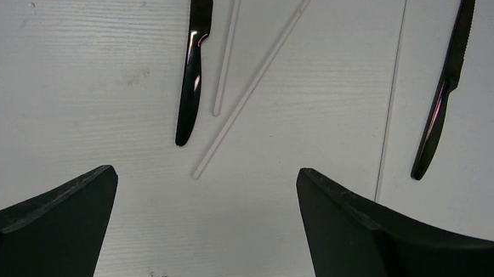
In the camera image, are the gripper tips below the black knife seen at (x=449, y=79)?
yes
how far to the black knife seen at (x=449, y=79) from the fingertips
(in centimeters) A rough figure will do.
31
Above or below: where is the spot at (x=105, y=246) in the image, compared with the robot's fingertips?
below
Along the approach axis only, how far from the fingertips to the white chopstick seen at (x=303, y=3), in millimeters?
209
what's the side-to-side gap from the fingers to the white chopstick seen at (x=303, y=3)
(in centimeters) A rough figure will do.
right: 8
